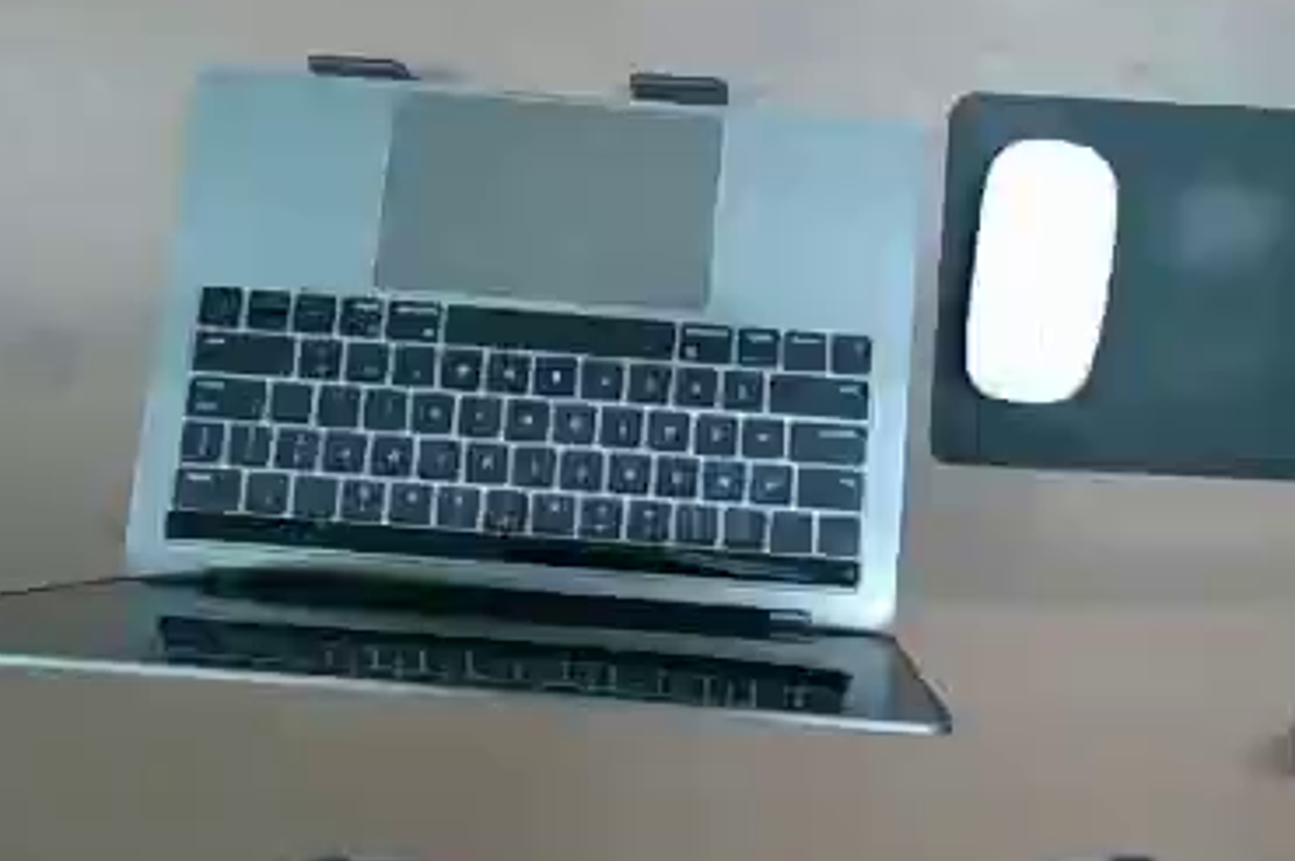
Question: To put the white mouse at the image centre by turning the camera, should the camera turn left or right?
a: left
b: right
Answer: b

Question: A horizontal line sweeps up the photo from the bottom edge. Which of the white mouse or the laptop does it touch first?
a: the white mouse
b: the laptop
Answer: b

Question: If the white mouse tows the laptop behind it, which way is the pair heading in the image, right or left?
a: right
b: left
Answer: a

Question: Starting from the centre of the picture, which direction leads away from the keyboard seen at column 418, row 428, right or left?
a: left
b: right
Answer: b

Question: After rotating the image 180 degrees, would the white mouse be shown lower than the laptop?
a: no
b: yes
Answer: b

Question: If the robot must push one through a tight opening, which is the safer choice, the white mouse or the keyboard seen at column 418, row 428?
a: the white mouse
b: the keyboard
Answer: a

